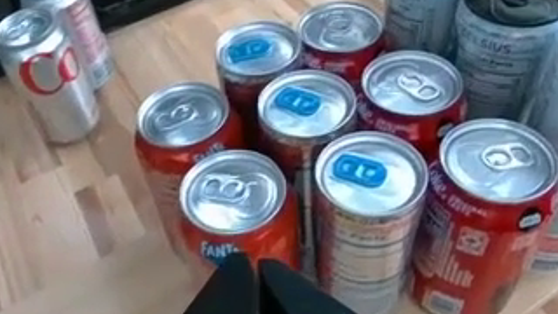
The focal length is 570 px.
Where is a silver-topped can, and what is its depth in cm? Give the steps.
Pixel: (370, 168)
Endpoints: (315, 218), (413, 235)
Span in the image = √((413 − 315)² + (235 − 218)²) = 99 px
Physical span ≈ 4.7 cm
Distance from the camera = focal length × physical span / span in the image = 570 × 4.7 / 99 = 27.1 cm
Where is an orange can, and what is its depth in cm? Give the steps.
Pixel: (239, 206)
Endpoints: (182, 209), (297, 209)
Span in the image = 297 − 182 = 115 px
Physical span ≈ 5.7 cm
Distance from the camera = focal length × physical span / span in the image = 570 × 5.7 / 115 = 28.3 cm
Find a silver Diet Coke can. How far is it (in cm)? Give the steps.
Pixel: (37, 58)
Endpoints: (15, 13), (78, 138)
Span in the image = √((78 − 15)² + (138 − 13)²) = 140 px
Physical span ≈ 12.9 cm
Distance from the camera = focal length × physical span / span in the image = 570 × 12.9 / 140 = 52.5 cm
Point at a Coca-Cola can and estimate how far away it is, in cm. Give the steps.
Pixel: (339, 25)
Endpoints: (301, 20), (377, 54)
Span in the image = √((377 − 301)² + (54 − 20)²) = 83 px
Physical span ≈ 5.5 cm
Distance from the camera = focal length × physical span / span in the image = 570 × 5.5 / 83 = 37.8 cm
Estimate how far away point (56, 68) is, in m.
0.503
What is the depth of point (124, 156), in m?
0.551
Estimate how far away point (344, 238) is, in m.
0.270
